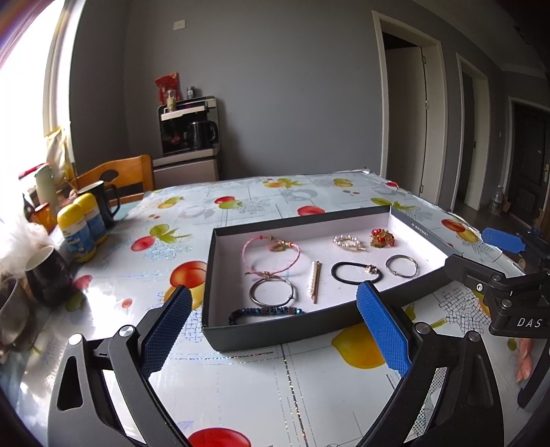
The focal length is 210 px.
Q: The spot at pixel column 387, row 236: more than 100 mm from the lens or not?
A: Yes
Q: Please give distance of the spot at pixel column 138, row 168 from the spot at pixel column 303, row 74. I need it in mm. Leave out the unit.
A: 1228
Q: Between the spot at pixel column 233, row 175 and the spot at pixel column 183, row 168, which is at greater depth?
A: spot at pixel column 233, row 175
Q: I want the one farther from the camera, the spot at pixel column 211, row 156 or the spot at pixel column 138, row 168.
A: spot at pixel column 211, row 156
